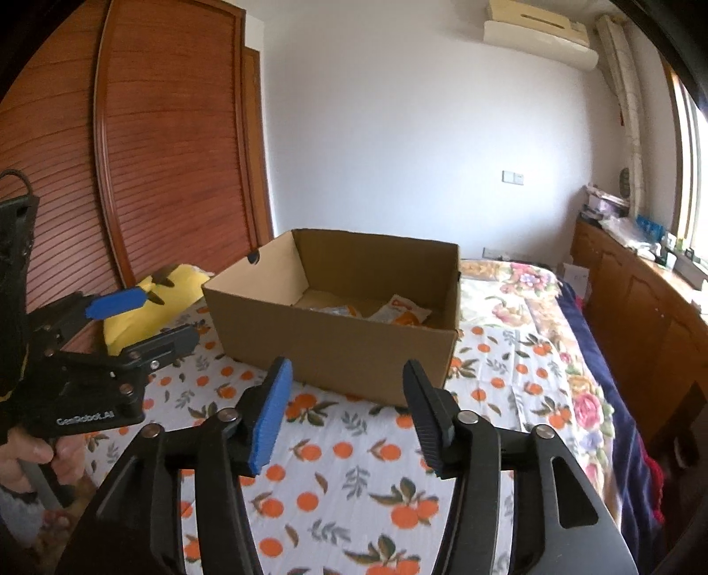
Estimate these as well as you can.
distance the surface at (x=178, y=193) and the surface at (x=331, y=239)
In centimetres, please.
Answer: 71.6 cm
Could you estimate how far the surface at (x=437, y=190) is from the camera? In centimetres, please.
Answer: 182.4 cm
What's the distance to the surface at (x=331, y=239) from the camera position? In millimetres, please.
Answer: 478 mm
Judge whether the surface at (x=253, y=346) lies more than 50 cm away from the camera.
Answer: no
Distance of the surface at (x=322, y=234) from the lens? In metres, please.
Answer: 0.481 m
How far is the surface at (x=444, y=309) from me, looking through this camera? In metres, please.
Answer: 0.438 m
